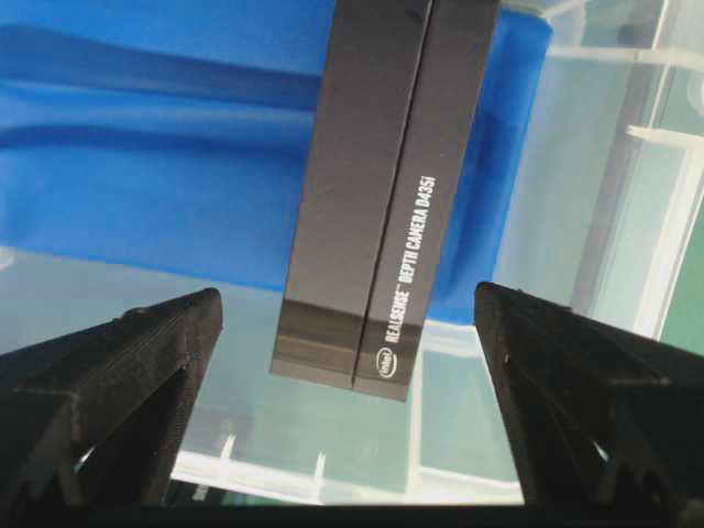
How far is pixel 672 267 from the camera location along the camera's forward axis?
20.5 cm

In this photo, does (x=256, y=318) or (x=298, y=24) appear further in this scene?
(x=256, y=318)

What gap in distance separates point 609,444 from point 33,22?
0.32 m

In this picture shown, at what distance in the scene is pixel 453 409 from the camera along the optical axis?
297 millimetres

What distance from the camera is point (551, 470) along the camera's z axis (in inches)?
4.80

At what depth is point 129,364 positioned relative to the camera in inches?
4.35

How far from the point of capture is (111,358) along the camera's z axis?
0.10 meters

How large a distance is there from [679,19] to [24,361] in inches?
6.83

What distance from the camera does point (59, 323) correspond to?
0.36 meters

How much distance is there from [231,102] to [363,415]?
0.15m

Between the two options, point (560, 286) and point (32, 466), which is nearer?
point (32, 466)

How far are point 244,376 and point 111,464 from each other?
190mm

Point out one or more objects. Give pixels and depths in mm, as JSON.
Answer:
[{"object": "box", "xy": [385, 188], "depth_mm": 243}]

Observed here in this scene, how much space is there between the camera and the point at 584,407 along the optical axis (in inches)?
4.09

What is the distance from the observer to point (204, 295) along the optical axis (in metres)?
0.15

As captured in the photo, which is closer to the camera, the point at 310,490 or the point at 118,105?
the point at 310,490

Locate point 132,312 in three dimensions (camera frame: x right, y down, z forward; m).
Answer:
(-0.039, 0.007, 0.130)

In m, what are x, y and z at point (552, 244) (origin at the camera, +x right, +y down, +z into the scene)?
(0.082, -0.011, 0.289)
